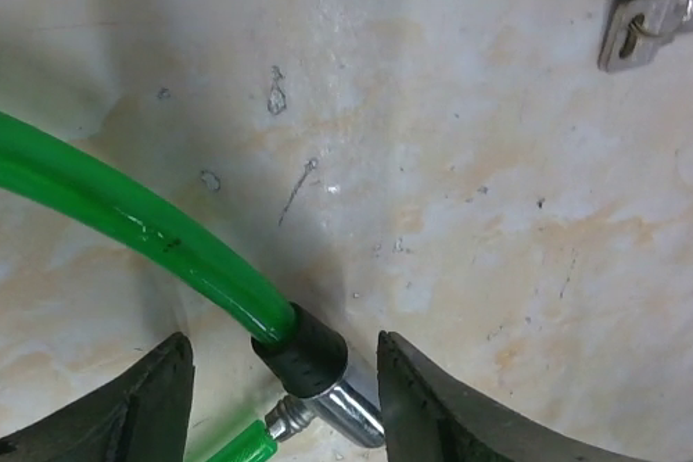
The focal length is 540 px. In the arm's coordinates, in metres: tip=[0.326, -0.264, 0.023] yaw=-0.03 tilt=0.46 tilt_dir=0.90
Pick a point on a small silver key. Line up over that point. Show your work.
Small silver key: at (659, 13)
Going straight down, the gripper lands at: (286, 346)
Error right in the image: about 0.101 m
Error up in the image: about 0.080 m
Image right, in the arm's axes = (cos(yaw), sin(yaw)) = (cos(-0.03), sin(-0.03)) = (1.000, -0.030)
Image up, in the arm's axes = (-sin(yaw), cos(yaw)) = (0.030, 1.000)
Move = error right * image right + error up * image up = 0.101 * (1.000, -0.030) + 0.080 * (0.030, 1.000) = (0.103, 0.077) m
Goal = tip + move = (0.326, -0.264) + (0.103, 0.077) = (0.429, -0.187) m
Distance to move = sqrt(0.103^2 + 0.077^2) = 0.129 m
Lined up before the move (within 0.02 m)? 0.129 >= 0.02, so no
